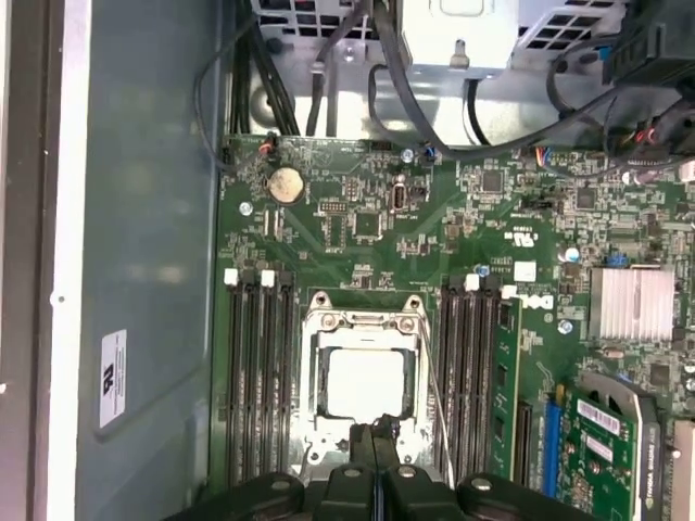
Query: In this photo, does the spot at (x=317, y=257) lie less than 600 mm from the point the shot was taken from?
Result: Yes.
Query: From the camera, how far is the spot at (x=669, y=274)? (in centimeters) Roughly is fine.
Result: From the lens, the spot at (x=669, y=274) is about 25 cm away.
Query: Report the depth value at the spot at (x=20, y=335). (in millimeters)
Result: Seen from the camera, the spot at (x=20, y=335) lies at a depth of 103 mm.
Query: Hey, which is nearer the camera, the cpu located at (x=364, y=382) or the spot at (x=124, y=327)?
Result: Depth-wise, of the cpu located at (x=364, y=382) and the spot at (x=124, y=327), the nearer is the spot at (x=124, y=327).
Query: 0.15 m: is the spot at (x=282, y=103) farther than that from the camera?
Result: Yes.
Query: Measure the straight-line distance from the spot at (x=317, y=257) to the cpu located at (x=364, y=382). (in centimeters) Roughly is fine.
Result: The estimated distance from the cpu located at (x=364, y=382) to the spot at (x=317, y=257) is 8 cm.
